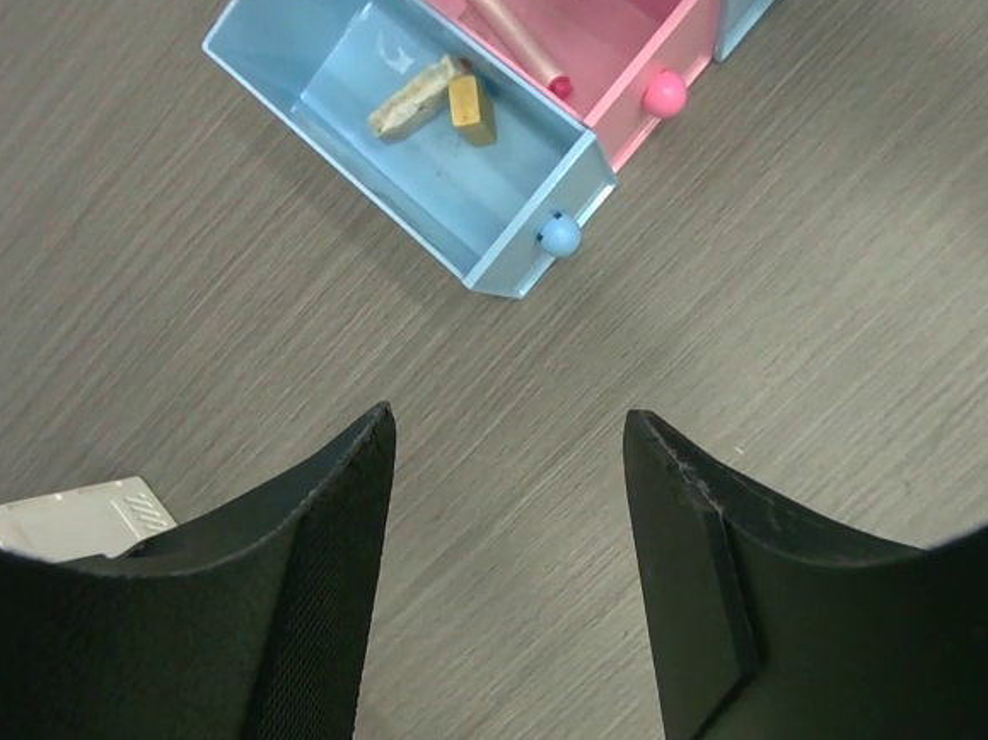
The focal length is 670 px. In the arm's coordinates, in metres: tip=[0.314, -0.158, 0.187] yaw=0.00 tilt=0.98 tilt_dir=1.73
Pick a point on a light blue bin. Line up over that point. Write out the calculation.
Light blue bin: at (321, 33)
Spot straight below the gripper: (605, 402)
Gap right in the picture ≈ -0.137 m
Gap up in the picture ≈ 0.185 m
Picture right, in the arm's axes = (cos(yaw), sin(yaw)) = (cos(0.00), sin(0.00)) = (1.000, 0.000)
Picture up, in the arm's axes = (-sin(yaw), cos(yaw)) = (0.000, 1.000)
Move = gap right * picture right + gap up * picture up = -0.137 * (1.000, 0.000) + 0.185 * (0.000, 1.000) = (-0.137, 0.185) m
Goal = tip + move = (0.314, -0.158) + (-0.137, 0.185) = (0.177, 0.027) m
Length of the move = sqrt((-0.137)^2 + 0.185^2) = 0.230 m
Lined up before moving (within 0.02 m)? 0.230 >= 0.02, so no
